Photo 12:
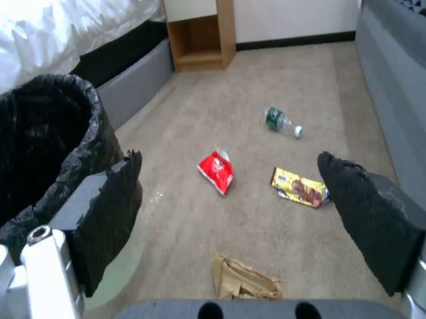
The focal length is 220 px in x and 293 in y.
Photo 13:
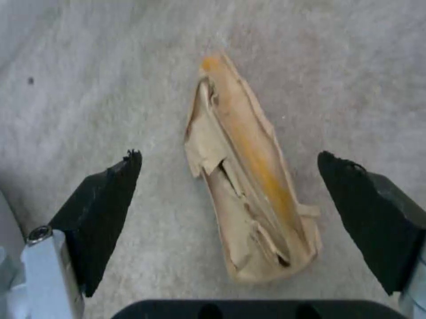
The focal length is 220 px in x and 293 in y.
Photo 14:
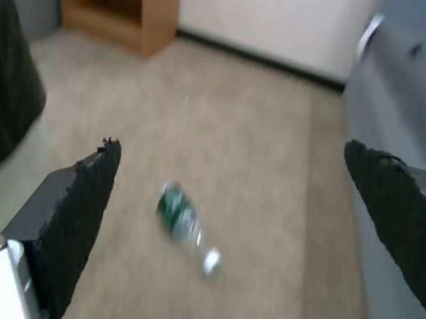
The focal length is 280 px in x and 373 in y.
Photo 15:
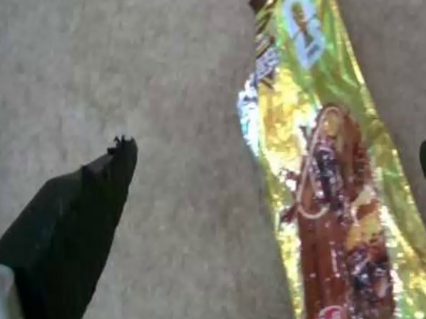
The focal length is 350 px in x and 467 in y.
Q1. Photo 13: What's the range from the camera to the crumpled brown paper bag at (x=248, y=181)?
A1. 17.7 cm

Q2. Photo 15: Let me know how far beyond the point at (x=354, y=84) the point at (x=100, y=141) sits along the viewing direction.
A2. 9.3 cm

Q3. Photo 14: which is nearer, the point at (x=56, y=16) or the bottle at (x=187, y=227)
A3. The bottle at (x=187, y=227)

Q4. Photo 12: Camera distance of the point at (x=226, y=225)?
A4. 64.2 cm

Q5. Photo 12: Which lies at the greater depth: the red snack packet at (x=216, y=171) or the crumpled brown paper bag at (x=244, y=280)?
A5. The red snack packet

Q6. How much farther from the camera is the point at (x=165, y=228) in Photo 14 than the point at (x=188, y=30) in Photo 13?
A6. 29.0 cm

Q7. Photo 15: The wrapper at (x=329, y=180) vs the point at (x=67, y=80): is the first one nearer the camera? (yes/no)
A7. Yes

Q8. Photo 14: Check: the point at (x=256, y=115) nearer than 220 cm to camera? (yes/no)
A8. Yes

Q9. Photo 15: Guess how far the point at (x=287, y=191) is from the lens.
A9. 18.2 cm

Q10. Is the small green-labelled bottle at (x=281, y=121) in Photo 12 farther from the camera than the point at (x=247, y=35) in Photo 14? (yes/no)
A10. No

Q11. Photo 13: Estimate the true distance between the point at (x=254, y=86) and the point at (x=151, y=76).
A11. 13.2 cm

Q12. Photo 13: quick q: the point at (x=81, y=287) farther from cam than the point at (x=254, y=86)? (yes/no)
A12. No

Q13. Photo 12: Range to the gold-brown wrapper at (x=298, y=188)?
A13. 66.5 cm

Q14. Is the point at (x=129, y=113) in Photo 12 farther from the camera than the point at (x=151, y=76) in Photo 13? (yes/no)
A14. Yes

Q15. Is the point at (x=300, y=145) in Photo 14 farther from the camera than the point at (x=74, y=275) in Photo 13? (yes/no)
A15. Yes

